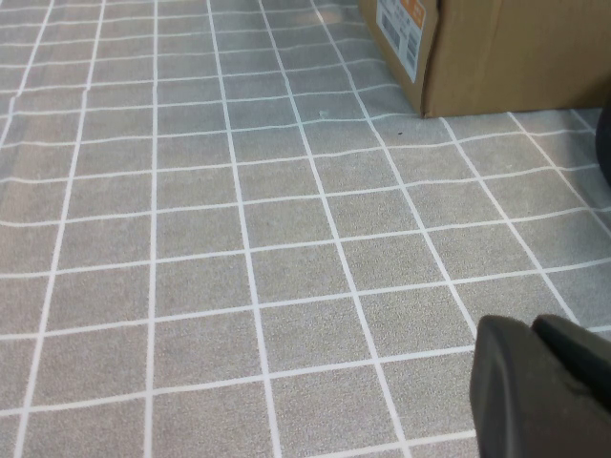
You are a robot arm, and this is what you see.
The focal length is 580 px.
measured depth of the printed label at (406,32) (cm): 41
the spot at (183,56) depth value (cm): 47
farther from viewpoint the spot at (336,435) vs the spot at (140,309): spot at (140,309)
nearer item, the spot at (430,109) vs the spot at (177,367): spot at (177,367)
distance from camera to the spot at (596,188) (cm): 34
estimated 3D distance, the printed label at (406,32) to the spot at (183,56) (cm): 18
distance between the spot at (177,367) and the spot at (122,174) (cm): 15
